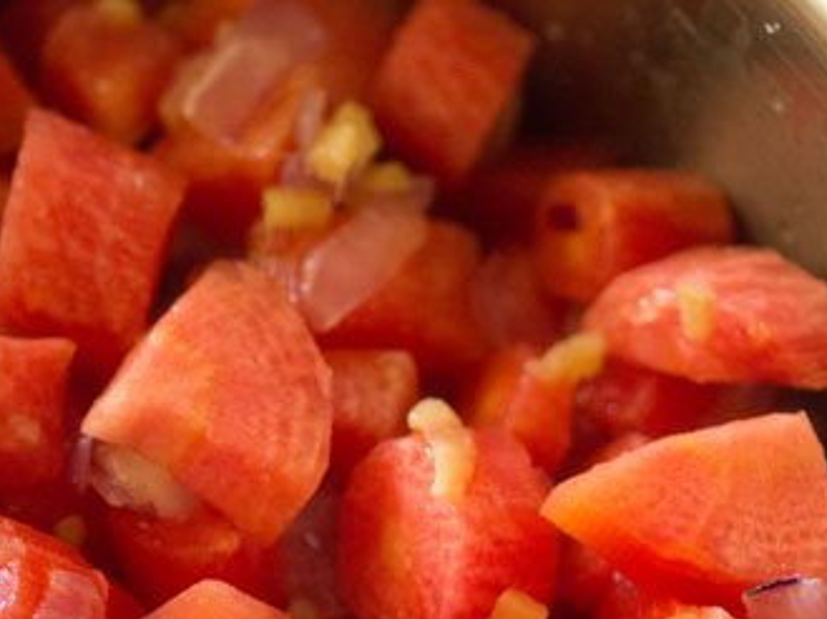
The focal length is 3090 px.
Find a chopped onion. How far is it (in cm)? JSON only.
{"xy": [358, 260], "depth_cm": 31.8}
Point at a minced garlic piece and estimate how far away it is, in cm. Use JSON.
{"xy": [446, 446], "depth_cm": 29.9}
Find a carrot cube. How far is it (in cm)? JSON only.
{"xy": [715, 512], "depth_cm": 28.8}
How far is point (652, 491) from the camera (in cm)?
28.9
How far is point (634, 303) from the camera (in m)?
0.31
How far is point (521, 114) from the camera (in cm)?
34.0
